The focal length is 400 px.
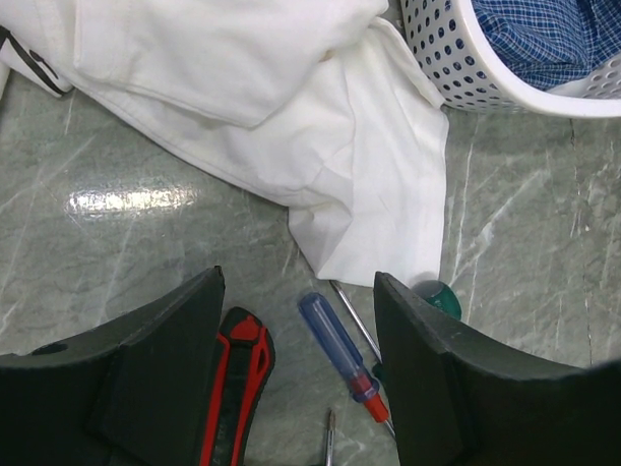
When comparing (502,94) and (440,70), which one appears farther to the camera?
(440,70)

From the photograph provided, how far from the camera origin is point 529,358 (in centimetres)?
7.4

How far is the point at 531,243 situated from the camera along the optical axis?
345 millimetres

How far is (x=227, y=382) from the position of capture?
0.24 m

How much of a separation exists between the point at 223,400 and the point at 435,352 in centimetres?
19.5

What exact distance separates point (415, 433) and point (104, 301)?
0.20m

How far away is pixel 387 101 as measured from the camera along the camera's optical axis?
28.8 cm

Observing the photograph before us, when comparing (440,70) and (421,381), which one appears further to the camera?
(440,70)

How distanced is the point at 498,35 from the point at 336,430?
0.912 feet

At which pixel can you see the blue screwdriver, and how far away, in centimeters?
(336, 342), 26.5 centimeters

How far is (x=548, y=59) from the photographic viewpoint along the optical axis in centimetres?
26.6

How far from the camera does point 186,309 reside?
107 millimetres

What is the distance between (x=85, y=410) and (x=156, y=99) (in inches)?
7.72

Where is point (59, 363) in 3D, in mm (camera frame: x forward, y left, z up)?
(61, 39, -20)

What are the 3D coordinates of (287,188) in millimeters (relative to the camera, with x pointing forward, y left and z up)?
(239, 14, 26)

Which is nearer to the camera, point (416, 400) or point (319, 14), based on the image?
point (416, 400)

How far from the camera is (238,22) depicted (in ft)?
0.70

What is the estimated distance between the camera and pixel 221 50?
216 millimetres
